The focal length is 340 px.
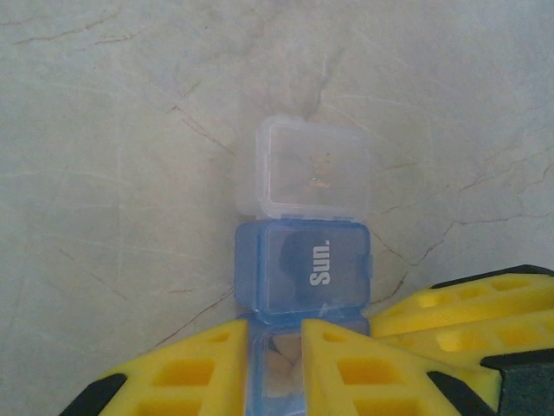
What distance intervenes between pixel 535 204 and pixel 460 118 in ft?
0.256

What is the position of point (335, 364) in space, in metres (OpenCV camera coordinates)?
(0.012, 0.030, 0.066)

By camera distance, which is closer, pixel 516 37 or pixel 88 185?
pixel 88 185

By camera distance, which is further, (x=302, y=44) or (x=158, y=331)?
(x=302, y=44)

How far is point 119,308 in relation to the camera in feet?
0.308

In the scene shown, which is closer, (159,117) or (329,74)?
(159,117)

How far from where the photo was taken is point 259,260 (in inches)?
3.73

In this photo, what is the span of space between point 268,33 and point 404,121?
2.82 inches

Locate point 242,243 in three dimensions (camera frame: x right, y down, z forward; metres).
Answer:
(-0.009, 0.010, 0.105)

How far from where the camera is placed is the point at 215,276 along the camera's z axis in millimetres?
107

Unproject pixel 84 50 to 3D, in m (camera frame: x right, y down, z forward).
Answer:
(-0.053, -0.044, 0.094)

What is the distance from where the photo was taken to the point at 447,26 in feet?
0.561

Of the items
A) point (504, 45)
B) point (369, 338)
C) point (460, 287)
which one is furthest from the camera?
point (504, 45)

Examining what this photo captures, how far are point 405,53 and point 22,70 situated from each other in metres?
0.148

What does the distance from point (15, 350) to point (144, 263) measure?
0.036m

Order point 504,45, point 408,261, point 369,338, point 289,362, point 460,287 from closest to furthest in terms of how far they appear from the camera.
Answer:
point 369,338 < point 289,362 < point 460,287 < point 408,261 < point 504,45

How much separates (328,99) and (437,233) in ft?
0.264

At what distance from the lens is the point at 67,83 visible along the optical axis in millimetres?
92

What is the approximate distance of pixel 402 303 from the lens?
121mm

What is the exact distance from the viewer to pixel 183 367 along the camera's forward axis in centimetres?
7.0

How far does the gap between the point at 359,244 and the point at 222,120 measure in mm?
60

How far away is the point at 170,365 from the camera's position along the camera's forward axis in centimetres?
6.9

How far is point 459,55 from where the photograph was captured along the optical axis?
17.4 cm
